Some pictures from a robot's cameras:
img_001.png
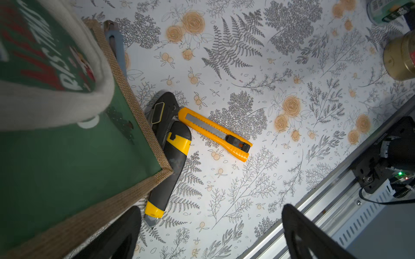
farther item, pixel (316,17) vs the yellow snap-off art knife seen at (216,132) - pixel (316,17)
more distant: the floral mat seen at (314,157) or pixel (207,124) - the floral mat seen at (314,157)
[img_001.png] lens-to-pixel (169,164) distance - 23.0 cm
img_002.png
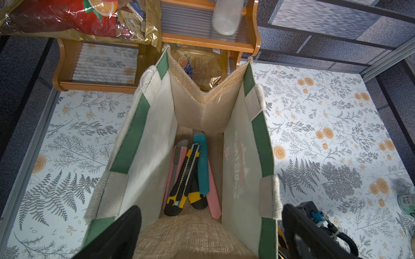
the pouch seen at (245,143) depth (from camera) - 23.4 cm
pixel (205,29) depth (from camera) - 34.6 cm
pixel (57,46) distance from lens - 44.6 cm
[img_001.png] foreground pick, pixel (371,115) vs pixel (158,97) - pixel (158,97)
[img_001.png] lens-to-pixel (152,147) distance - 22.2 cm
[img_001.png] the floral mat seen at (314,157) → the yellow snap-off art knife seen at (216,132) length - 21.2 cm
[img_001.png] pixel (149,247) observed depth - 23.2 cm
